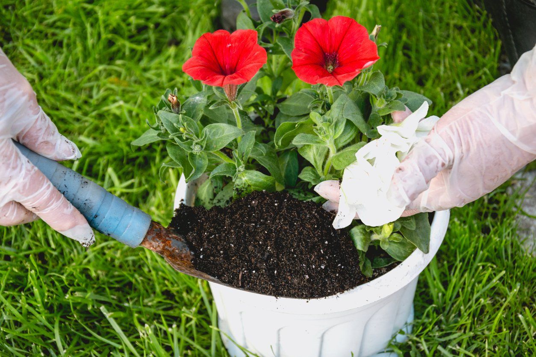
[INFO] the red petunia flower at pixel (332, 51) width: 6.9 cm
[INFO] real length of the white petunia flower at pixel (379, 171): 12.9 cm
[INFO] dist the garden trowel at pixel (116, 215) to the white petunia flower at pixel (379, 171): 22.8 cm
